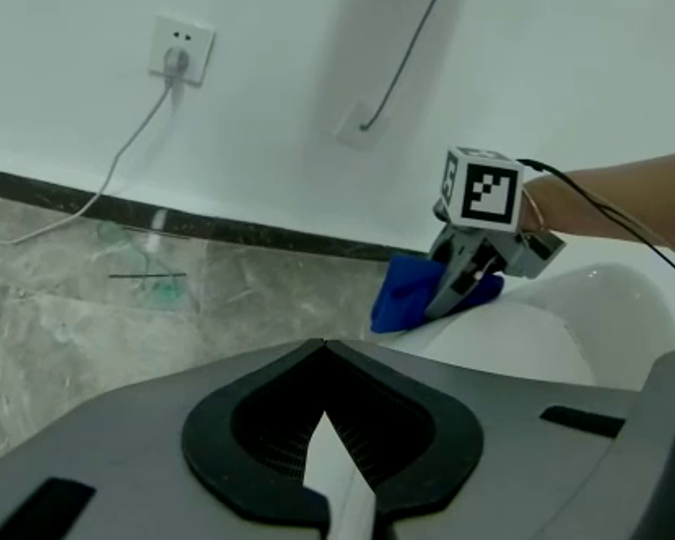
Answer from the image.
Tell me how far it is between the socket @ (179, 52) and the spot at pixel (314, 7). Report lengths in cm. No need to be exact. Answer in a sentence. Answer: The distance from the socket @ (179, 52) to the spot at pixel (314, 7) is 21 cm.
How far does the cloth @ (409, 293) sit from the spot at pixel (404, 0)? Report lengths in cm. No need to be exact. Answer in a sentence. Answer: The direct distance between the spot at pixel (404, 0) and the cloth @ (409, 293) works out to 43 cm.
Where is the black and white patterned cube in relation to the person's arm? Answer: The cube is next to the person's wrist, at the end of the arm.
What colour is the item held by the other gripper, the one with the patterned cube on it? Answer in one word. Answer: Blue
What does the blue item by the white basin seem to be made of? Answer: Cloth or sponge-like material
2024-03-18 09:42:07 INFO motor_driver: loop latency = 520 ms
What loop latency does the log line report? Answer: The log line reports a loop latency of 520 ms.
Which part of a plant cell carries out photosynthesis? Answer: The chloroplast
